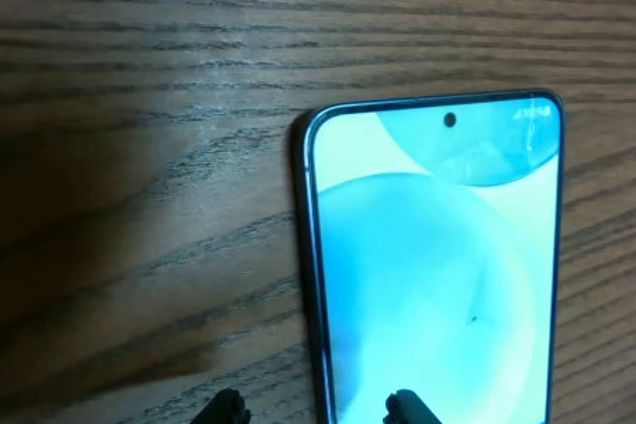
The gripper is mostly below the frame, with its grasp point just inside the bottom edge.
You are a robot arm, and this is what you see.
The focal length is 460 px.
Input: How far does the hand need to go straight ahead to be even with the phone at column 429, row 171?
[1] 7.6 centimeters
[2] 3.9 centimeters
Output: 2
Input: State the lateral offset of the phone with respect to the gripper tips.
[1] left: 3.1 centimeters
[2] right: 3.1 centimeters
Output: 2
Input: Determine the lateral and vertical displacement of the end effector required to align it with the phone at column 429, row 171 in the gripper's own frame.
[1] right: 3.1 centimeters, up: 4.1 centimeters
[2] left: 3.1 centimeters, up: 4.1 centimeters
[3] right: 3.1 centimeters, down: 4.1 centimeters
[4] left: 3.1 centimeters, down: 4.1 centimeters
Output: 1
